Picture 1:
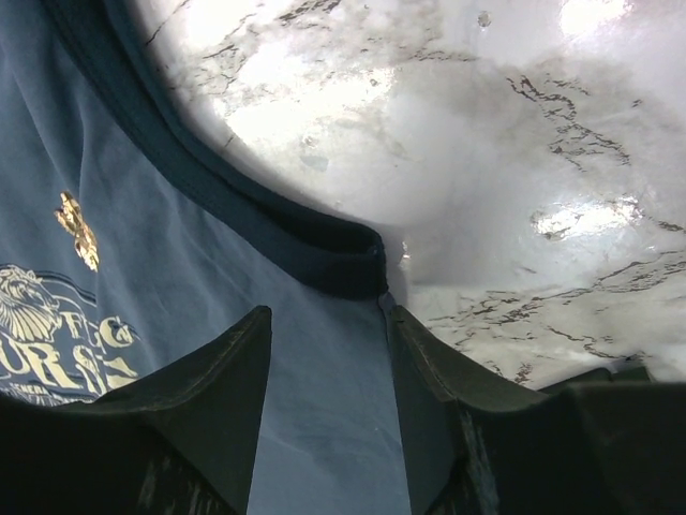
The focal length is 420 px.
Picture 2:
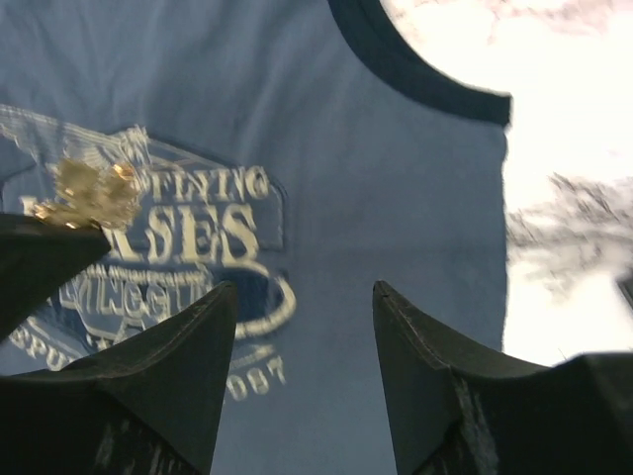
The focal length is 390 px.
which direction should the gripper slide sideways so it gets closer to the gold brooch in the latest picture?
Left
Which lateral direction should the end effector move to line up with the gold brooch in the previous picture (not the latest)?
Left
